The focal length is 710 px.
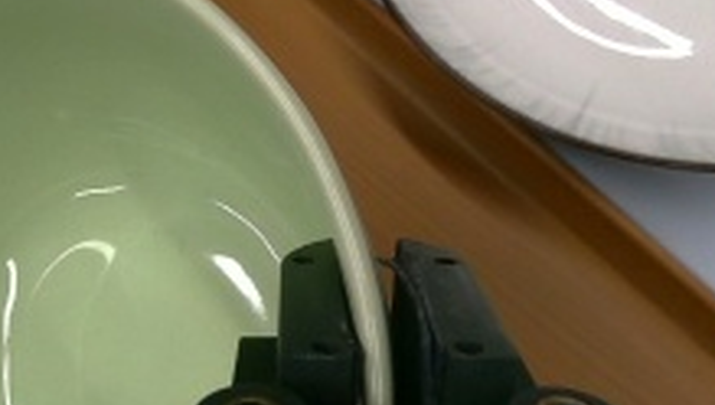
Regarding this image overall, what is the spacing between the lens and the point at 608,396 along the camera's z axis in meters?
0.17

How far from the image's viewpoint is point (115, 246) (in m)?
0.17

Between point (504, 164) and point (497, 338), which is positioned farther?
point (504, 164)

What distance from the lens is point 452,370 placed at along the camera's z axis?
7.6cm

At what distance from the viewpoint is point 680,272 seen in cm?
16.5

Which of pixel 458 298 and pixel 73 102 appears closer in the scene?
pixel 458 298

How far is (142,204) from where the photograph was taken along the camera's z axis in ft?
0.55

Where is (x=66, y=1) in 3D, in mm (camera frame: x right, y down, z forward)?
(-47, -32, 114)

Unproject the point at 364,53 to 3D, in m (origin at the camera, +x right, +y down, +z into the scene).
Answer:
(0.001, -0.041, 0.207)

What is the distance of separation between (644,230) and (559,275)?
2.2 cm

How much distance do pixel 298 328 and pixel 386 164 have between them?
0.12 metres

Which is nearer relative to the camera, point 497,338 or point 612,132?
point 497,338

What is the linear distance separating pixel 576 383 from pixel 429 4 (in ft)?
0.34

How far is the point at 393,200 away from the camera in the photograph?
7.61 inches

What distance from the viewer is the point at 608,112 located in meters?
0.18

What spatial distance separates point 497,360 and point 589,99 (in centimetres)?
12.2

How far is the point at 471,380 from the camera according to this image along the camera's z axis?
0.08 m

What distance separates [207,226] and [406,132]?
0.211 ft

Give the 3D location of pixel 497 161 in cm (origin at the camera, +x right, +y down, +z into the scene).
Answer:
(3.6, -1.0, 19.0)

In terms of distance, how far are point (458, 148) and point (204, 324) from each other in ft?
0.27

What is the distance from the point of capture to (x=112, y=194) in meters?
0.17

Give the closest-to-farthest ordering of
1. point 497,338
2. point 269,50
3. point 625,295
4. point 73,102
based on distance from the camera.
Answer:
point 497,338, point 73,102, point 625,295, point 269,50

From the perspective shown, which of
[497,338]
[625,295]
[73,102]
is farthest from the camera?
[625,295]
